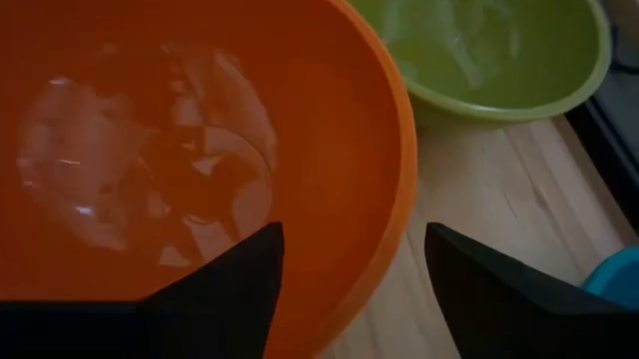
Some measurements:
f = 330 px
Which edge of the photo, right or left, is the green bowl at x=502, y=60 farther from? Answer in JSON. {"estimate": "left"}
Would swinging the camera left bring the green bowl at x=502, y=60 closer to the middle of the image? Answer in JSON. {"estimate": "no"}
